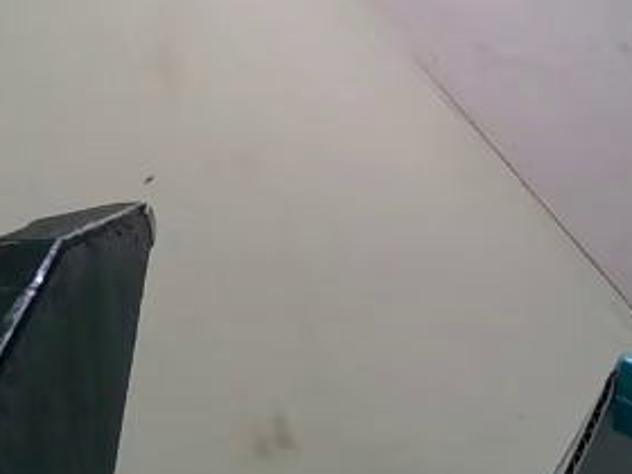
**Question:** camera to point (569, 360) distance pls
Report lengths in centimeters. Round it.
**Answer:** 24

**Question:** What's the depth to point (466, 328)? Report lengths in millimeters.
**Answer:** 252

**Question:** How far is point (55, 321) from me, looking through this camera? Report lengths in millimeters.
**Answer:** 74

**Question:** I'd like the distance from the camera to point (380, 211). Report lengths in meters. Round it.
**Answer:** 0.28

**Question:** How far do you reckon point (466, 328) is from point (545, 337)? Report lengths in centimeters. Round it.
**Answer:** 2

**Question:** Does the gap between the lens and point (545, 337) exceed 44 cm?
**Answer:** no

